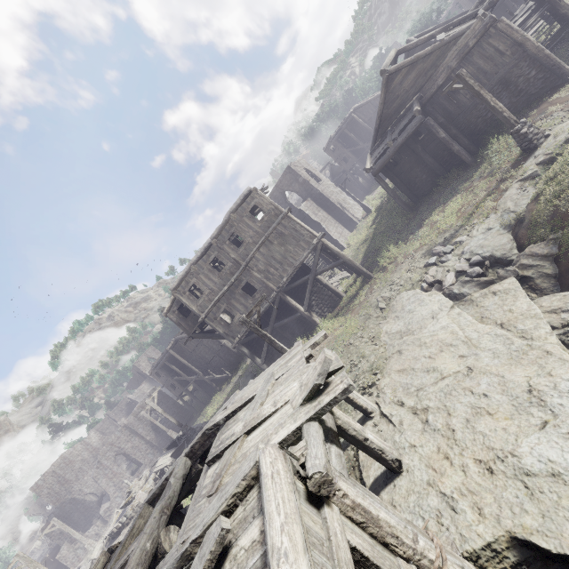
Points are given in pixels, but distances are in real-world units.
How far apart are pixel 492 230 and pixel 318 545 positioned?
12.8m

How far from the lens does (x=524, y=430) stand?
4961mm

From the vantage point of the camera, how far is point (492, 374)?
20.7 feet

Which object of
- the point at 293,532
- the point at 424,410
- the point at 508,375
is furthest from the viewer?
the point at 424,410

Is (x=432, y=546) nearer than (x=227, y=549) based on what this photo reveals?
No

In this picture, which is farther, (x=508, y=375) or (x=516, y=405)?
(x=508, y=375)

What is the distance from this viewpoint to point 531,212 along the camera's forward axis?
10266 mm

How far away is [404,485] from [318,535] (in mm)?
3795

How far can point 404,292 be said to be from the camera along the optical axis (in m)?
13.7

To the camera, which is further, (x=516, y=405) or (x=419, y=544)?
(x=516, y=405)

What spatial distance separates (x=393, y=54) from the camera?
2000 cm

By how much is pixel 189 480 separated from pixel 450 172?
2186 cm

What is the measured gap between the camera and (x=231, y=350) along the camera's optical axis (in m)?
39.1

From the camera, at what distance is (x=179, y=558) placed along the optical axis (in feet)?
12.6

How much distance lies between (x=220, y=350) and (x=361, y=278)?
25456 millimetres

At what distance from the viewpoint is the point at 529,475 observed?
441 centimetres

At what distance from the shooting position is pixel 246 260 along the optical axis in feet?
63.2

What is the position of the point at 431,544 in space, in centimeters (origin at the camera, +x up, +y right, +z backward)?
(-356, 202, -390)

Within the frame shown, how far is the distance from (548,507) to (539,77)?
2128cm

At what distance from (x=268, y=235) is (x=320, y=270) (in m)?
4.31

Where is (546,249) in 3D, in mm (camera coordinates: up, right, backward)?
(1106, 8247, -8961)

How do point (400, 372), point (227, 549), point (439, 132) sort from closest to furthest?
point (227, 549) → point (400, 372) → point (439, 132)

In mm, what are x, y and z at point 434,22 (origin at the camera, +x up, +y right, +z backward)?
(41903, 23975, -45531)
